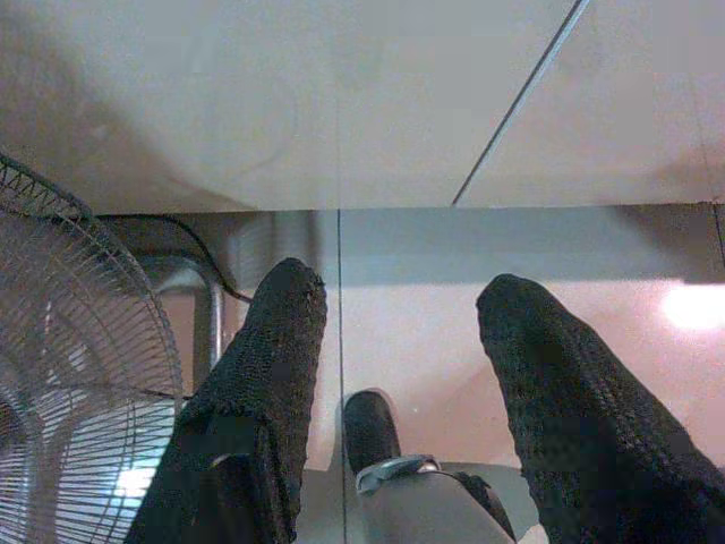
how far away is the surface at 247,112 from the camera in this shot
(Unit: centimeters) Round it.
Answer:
32 centimeters.
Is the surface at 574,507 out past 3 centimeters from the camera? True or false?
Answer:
True.
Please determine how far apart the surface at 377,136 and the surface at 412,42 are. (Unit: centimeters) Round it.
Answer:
11 centimeters.
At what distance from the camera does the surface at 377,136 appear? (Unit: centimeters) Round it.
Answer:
36 centimeters.
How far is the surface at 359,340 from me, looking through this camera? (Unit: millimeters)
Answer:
649 millimeters.
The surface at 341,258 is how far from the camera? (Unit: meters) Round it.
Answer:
0.66 meters.
